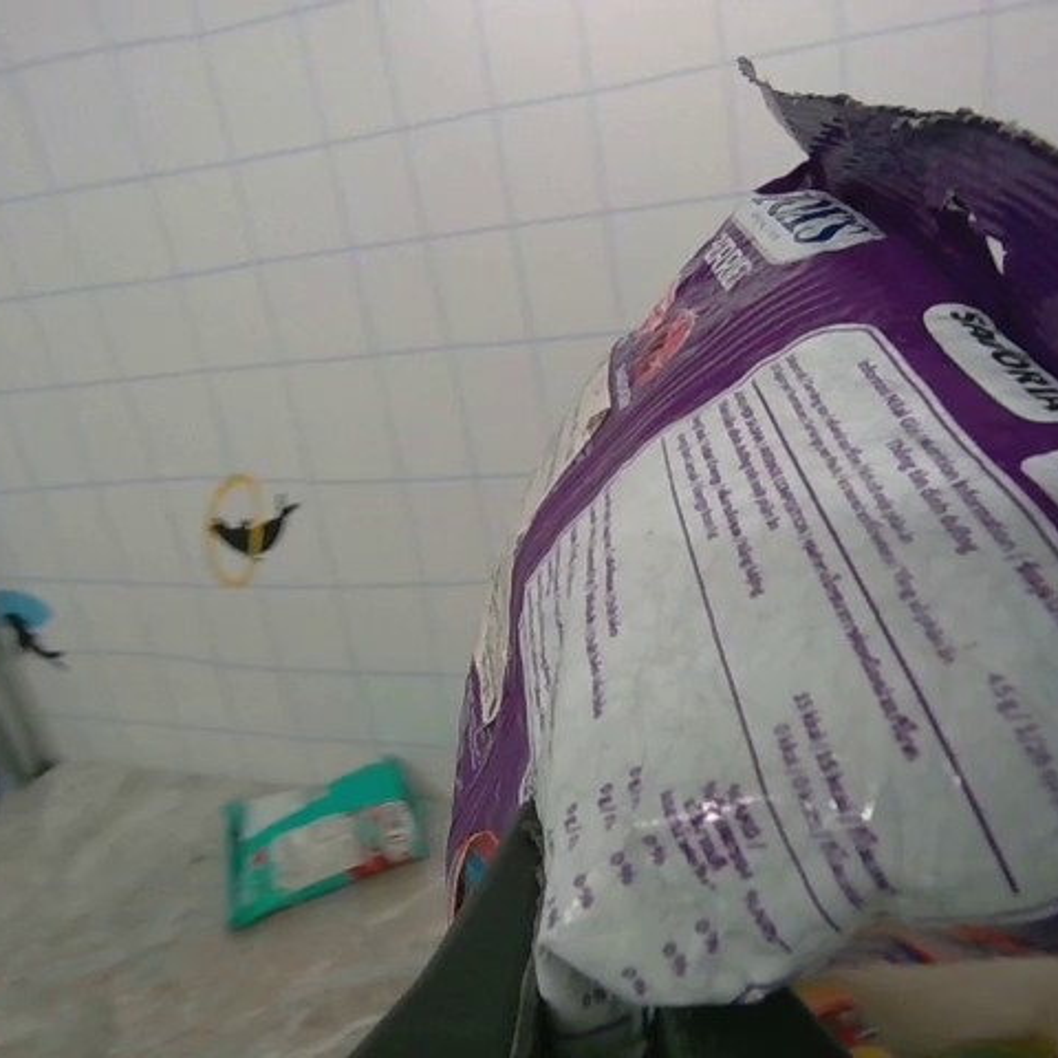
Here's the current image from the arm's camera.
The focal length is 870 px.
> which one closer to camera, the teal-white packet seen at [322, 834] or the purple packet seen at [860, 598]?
the purple packet
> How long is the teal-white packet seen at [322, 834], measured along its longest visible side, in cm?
14.5cm
